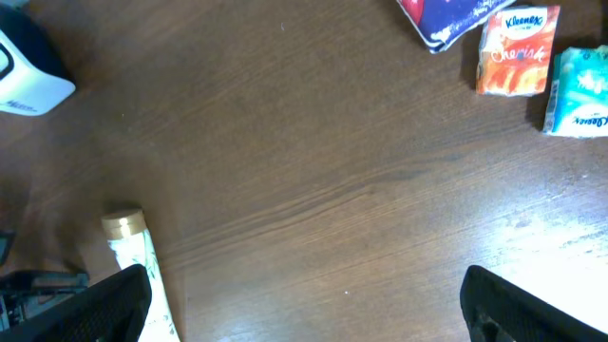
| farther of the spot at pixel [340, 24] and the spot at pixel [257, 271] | The spot at pixel [257, 271] |
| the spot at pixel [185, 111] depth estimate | 387 millimetres |
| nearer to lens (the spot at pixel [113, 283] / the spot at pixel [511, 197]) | The spot at pixel [113, 283] |
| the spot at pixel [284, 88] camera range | 355 millimetres |
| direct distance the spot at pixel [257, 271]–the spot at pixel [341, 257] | 109 millimetres |
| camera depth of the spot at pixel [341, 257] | 363 millimetres |
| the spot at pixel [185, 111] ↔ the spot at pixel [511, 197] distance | 382 millimetres |
